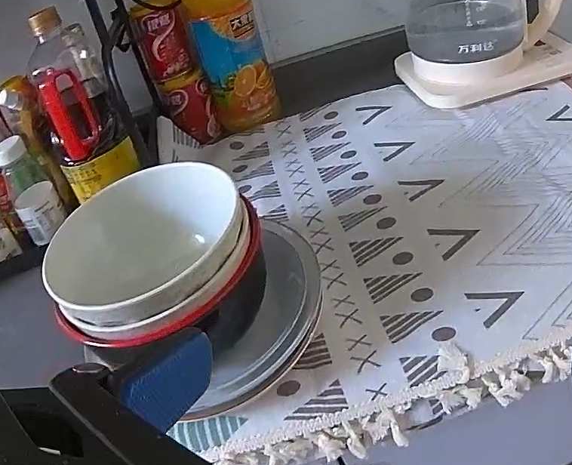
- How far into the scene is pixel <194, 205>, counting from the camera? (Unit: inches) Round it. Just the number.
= 17
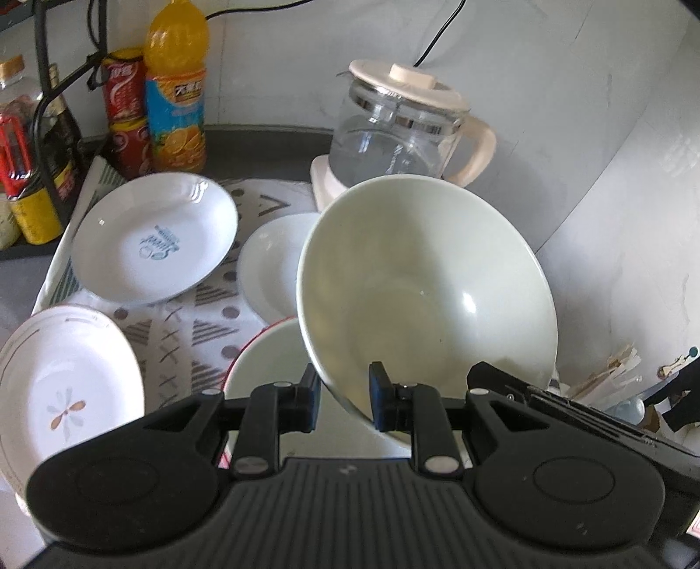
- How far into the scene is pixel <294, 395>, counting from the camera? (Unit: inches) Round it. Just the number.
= 4
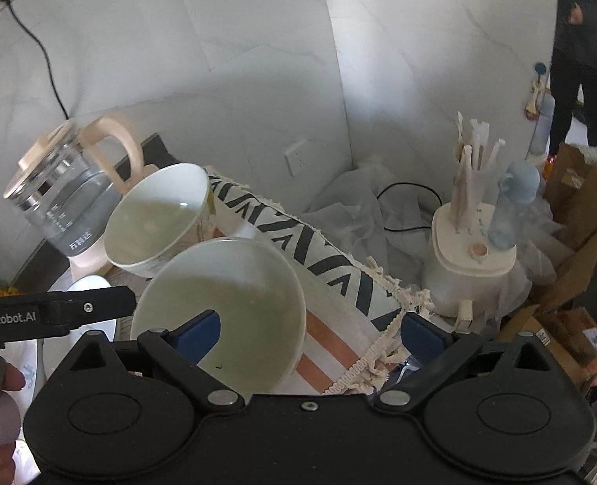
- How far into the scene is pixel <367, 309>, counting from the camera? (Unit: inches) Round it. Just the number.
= 10
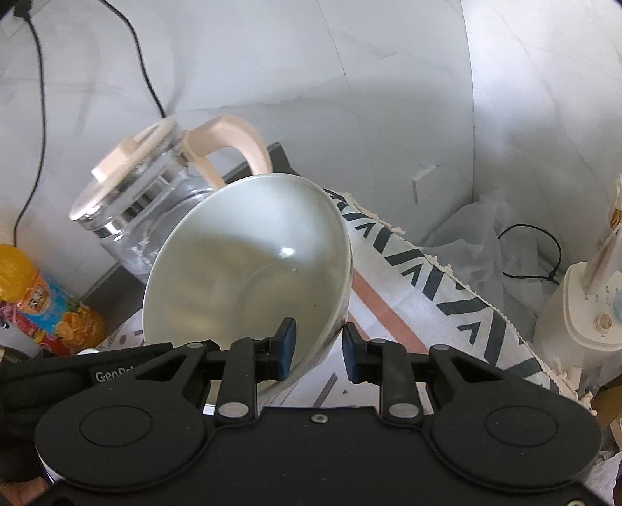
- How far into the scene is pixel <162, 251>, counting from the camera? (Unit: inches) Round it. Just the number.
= 7
